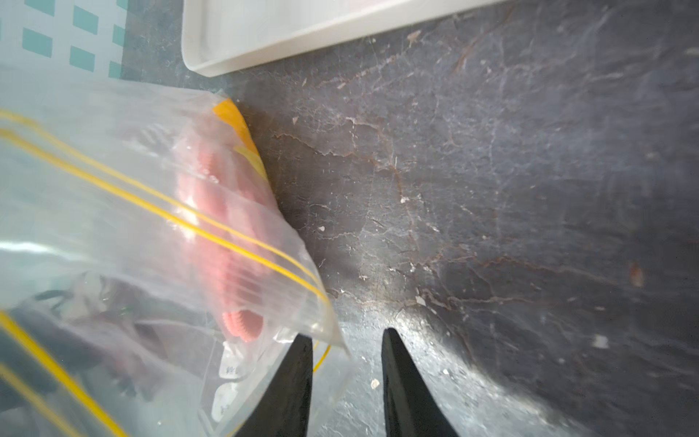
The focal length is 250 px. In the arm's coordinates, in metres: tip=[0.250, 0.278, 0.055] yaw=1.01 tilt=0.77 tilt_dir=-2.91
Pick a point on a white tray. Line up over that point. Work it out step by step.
White tray: at (236, 34)
Spot straight below the gripper: (392, 316)
Error right in the image ≈ -0.142 m
Error up in the image ≈ 0.199 m
Image right, in the arm's axes = (cos(yaw), sin(yaw)) = (cos(1.01), sin(1.01)) = (0.532, 0.847)
Image up, in the arm's axes = (-sin(yaw), cos(yaw)) = (-0.847, 0.532)
Move = error right * image right + error up * image up = -0.142 * (0.532, 0.847) + 0.199 * (-0.847, 0.532) = (-0.244, -0.014) m
New position = tip + move = (0.250, 0.278) + (-0.244, -0.014) = (0.006, 0.264) m
Length of the move = sqrt((-0.244)^2 + (-0.014)^2) = 0.244 m
Lined up before the move (within 0.02 m)? 0.244 >= 0.02, so no
